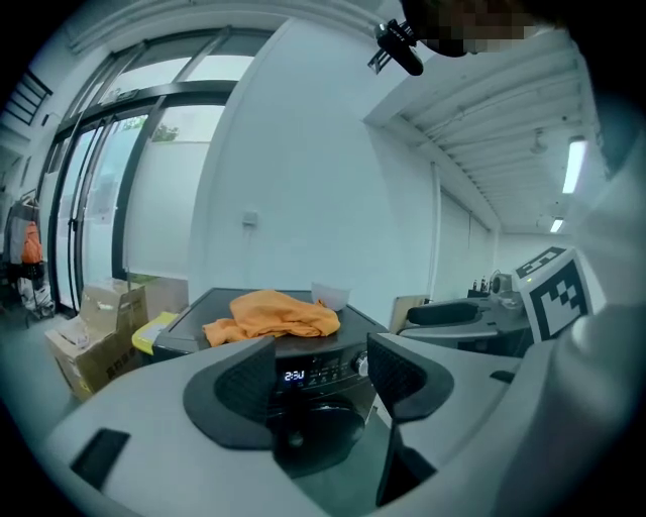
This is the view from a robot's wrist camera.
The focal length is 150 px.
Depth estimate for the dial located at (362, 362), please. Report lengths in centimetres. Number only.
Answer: 33.1
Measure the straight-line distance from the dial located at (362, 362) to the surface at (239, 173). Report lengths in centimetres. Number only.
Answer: 117.2
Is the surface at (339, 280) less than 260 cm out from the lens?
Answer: Yes.
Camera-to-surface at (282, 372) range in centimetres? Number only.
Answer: 26.6
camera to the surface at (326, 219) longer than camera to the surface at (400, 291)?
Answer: No.
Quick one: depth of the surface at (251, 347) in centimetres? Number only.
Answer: 7.0
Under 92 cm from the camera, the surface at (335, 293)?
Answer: Yes.
